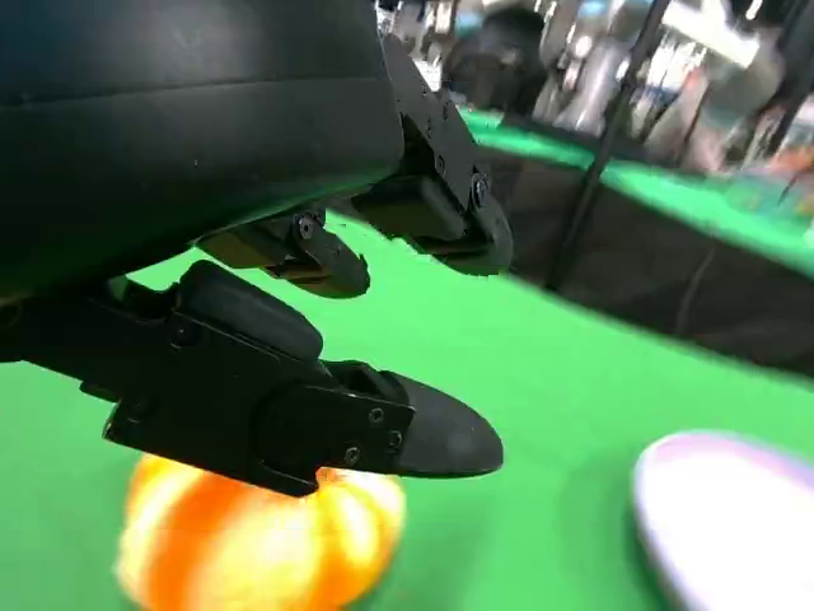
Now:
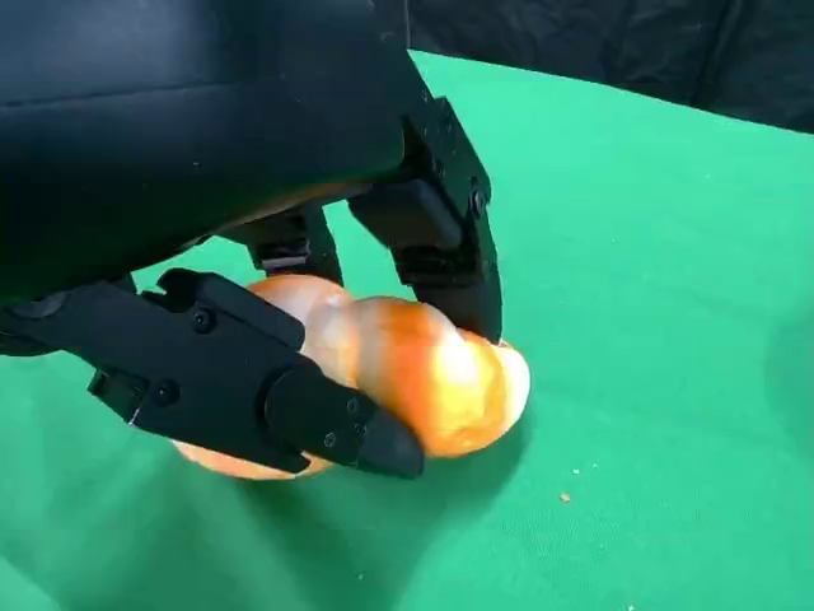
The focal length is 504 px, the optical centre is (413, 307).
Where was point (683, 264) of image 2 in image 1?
[499, 419]
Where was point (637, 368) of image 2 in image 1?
[454, 497]
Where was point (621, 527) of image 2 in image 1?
out of view
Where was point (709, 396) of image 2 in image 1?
[501, 521]
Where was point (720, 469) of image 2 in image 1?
[501, 574]
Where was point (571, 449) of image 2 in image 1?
[398, 558]
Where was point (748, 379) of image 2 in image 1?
[530, 509]
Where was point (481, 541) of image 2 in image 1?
out of view
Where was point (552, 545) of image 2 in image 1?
out of view
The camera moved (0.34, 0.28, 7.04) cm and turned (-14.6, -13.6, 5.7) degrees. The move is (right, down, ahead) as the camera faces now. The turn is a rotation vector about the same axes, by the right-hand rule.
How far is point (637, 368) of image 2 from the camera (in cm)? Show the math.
Same point in image 1: (454, 497)
Lens distortion: small
With the camera's turn undone = (454, 497) rotated by (14.6, 13.6, -5.7) degrees = (586, 355)
Shift in x = 586 - 637 = -51 px
Pixels from centre = 586 - 413 = 173 px
Depth = (focal length * move right - pixels from centre * move ahead) / shift = (504 * 0.34 - 173 * 7.04) / (-51) = (171.36 - 1217.92) / (-51) = -1046.56 / (-51) = 20.5 cm
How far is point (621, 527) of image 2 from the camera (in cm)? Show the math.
Same point in image 1: out of view, so can't triangulate
Estimated depth ~ 15.0 cm
